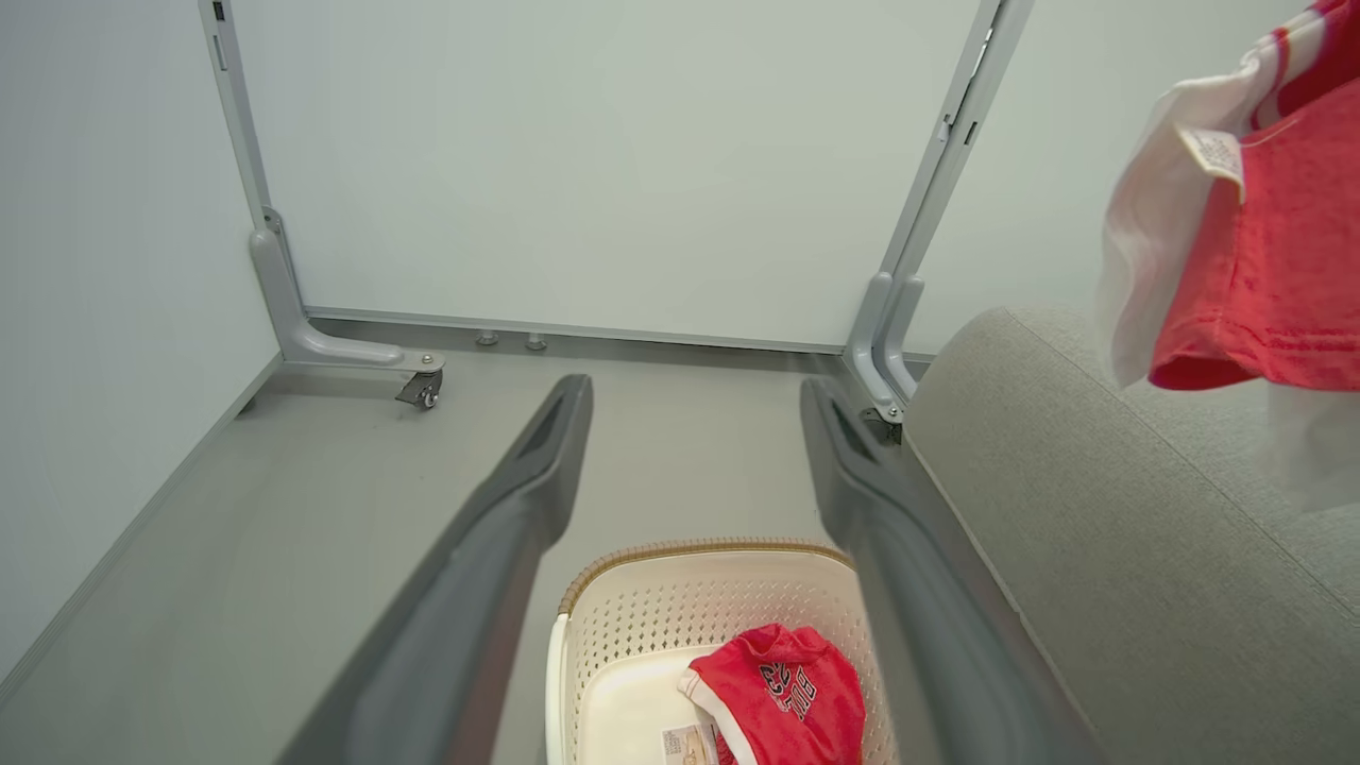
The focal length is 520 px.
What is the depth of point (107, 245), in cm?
41.7
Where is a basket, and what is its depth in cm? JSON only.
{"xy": [663, 601], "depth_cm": 49.8}
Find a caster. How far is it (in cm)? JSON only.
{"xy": [418, 394], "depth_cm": 75.0}
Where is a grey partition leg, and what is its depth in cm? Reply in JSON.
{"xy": [309, 346], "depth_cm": 70.7}
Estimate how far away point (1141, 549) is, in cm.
40.5
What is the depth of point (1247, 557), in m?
0.349
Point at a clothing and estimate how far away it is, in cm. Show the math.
Location: (771, 683)
Edges: (685, 694), (861, 694)
Size in pixels = 861 - 685 = 176 px
Physical size ≈ 16.3 cm
Depth = focal length × physical size / size in pixels = 520 × 16.3 / 176 = 48.2 cm
